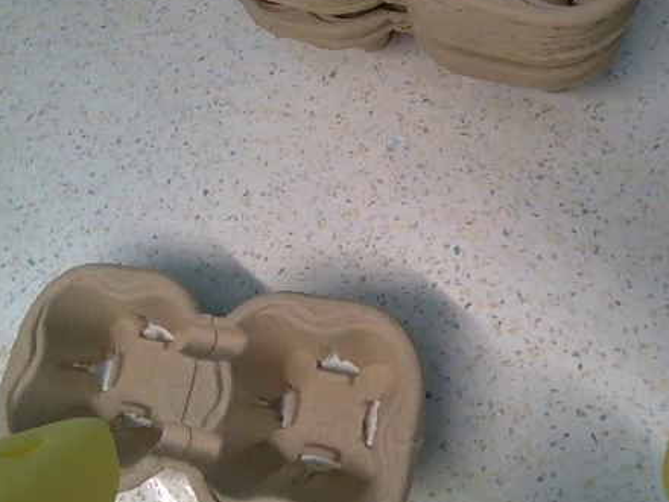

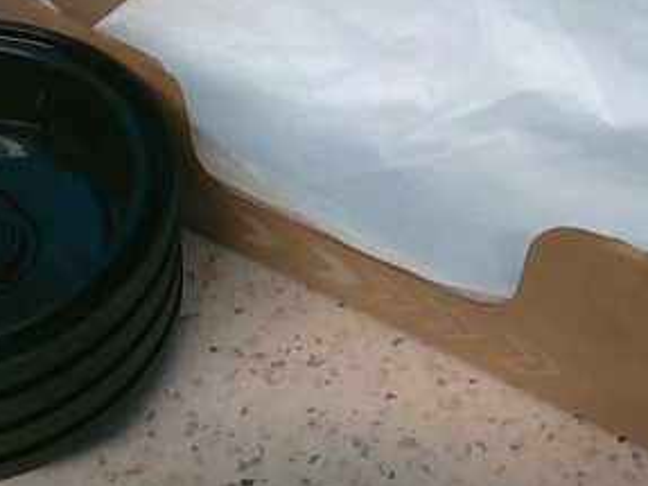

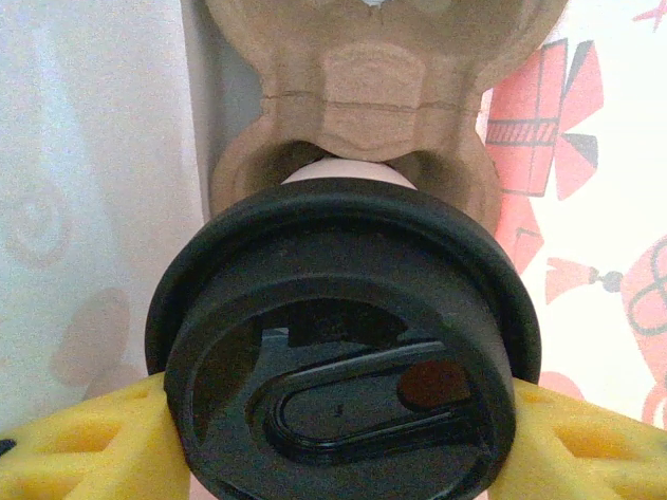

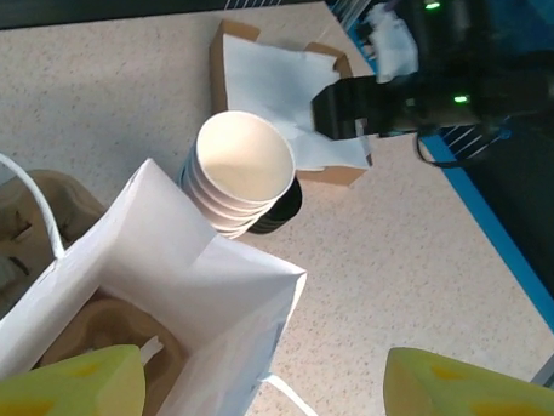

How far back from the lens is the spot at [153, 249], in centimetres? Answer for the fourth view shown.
31.0 cm.
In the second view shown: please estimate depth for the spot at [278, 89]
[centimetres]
22.0 cm.
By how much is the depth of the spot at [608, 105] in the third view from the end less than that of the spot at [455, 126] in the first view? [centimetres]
10.9 cm.
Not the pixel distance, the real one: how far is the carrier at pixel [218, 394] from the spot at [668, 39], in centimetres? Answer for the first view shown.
29.4 cm.
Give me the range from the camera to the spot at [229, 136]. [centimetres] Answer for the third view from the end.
20.4 cm.
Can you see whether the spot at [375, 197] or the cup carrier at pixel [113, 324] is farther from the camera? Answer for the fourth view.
The spot at [375, 197].
